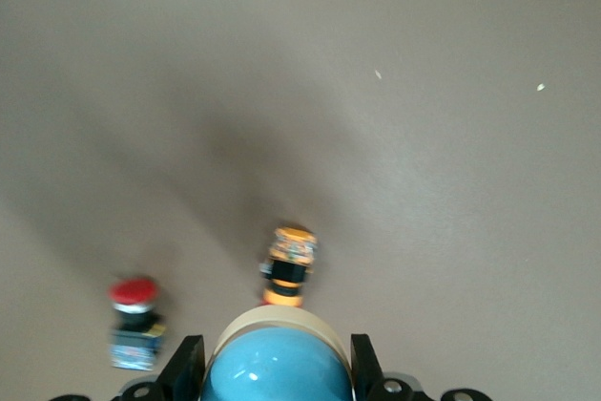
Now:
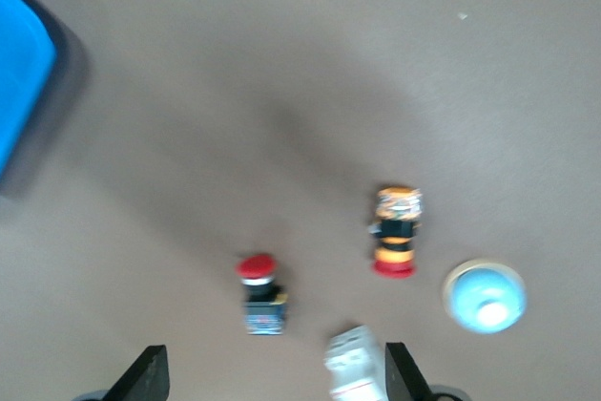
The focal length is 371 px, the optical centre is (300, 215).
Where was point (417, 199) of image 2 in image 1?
[313, 244]
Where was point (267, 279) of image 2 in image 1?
[143, 307]
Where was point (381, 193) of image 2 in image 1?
[278, 232]
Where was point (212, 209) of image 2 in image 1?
[95, 220]
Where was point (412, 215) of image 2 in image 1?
[305, 259]
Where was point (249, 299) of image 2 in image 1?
[120, 327]
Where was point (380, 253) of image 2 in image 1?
[269, 294]
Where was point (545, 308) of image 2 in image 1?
[421, 369]
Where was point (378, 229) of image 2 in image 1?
[268, 270]
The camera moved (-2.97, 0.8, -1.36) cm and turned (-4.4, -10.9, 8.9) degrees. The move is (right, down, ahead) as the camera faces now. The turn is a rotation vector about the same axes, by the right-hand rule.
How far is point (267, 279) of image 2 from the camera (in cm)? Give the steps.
Same point in image 1: (143, 307)
Lens distortion: small
Without the rotation = (143, 307) rotated by (4.4, 10.9, -8.9) degrees = (235, 289)
Parallax in x = 235 − 267 = -32 px
Pixels from centre = 235 − 300 = -65 px
Depth = (focal length × move right − pixels from centre × move ahead) / parallax = (371 × (-2.97) − (-65) × (-1.36)) / (-32) = (-1101.87 − 88.4) / (-32) = -1190.27 / (-32) = 37.2 cm
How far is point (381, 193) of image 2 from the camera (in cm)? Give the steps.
Same point in image 1: (278, 232)
Lens distortion: small
Without the rotation = (278, 232) rotated by (4.4, 10.9, -8.9) degrees = (349, 201)
Parallax in x = 349 − 381 = -32 px
Pixels from centre = 349 − 300 = 49 px
Depth = (focal length × move right − pixels from centre × move ahead) / parallax = (371 × (-2.97) − 49 × (-1.36)) / (-32) = (-1101.87 − (-66.64)) / (-32) = -1035.23 / (-32) = 32.4 cm
